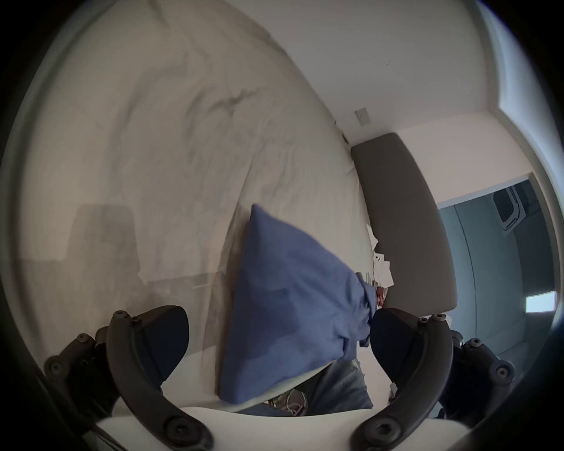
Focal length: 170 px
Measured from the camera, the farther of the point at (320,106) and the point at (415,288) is the point at (320,106).
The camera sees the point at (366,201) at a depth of one hundred twelve centimetres.
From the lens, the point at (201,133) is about fourteen centimetres away.
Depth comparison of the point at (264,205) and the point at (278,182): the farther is the point at (278,182).
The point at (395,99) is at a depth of ninety centimetres.
